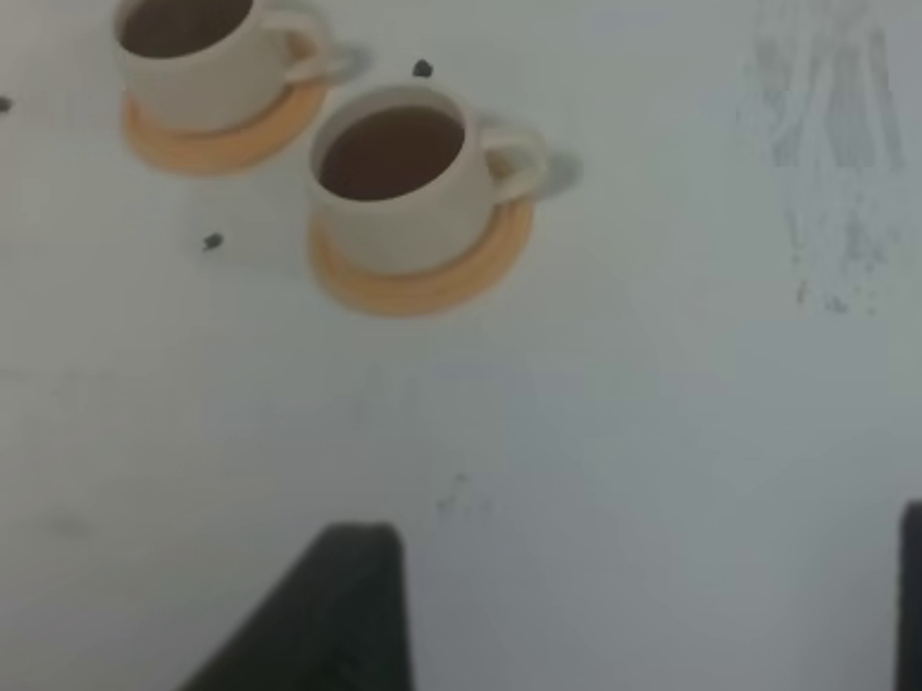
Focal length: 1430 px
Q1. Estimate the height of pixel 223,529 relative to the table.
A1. About 0.0 inches.

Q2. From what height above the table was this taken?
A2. About 13.7 inches.

